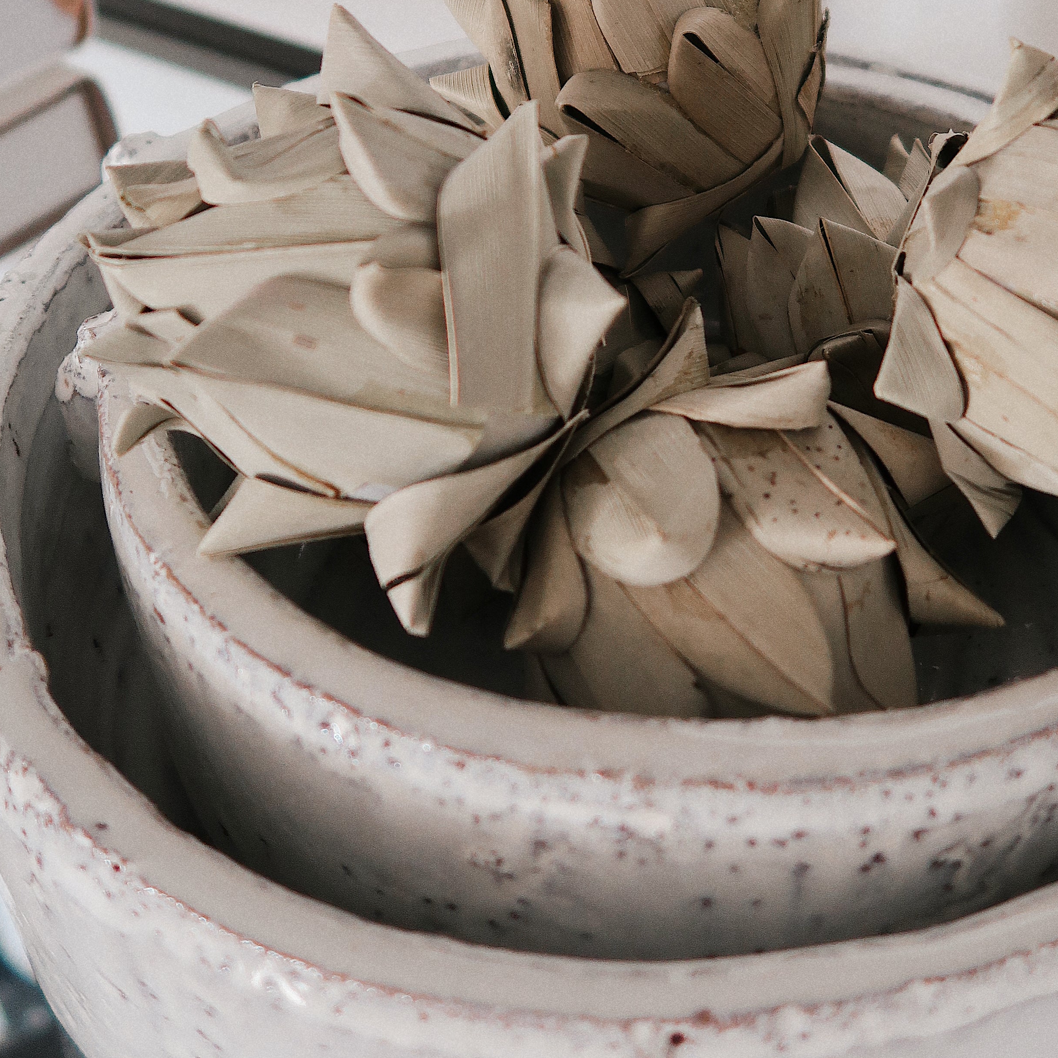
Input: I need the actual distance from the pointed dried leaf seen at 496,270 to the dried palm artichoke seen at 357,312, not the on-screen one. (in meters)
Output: 0.024
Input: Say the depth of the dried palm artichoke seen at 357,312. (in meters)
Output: 0.331
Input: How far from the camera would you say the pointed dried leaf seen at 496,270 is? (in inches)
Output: 13.4
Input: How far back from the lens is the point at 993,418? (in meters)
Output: 0.359
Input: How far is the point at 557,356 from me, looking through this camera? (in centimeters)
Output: 34.3
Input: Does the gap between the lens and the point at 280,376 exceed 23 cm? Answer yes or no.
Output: yes
